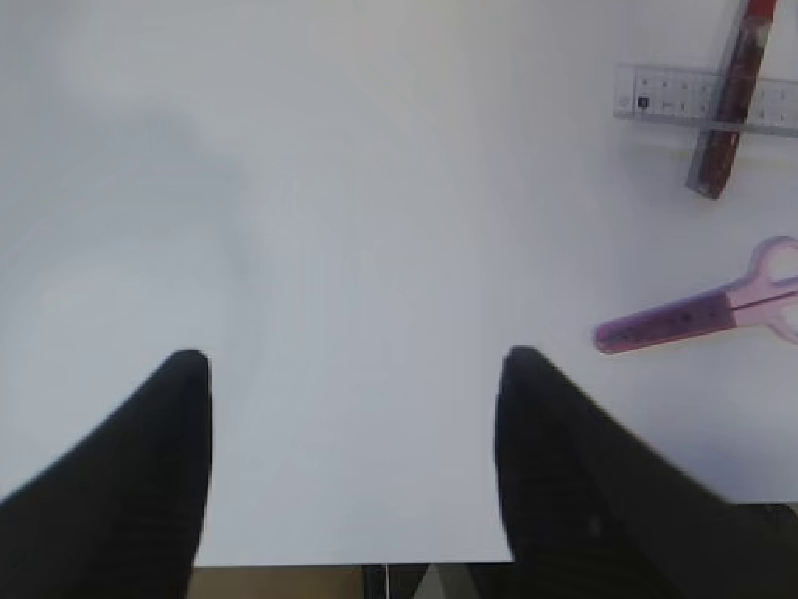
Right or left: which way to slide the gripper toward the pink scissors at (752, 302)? right
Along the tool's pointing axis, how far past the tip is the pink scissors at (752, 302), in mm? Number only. 246
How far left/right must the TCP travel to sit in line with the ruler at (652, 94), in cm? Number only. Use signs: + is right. +16.1
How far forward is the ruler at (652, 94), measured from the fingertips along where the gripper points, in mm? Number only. 300
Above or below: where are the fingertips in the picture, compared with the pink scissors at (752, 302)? below
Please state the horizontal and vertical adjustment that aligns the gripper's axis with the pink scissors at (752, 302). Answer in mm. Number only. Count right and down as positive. +205, +116
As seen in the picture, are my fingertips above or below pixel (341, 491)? above
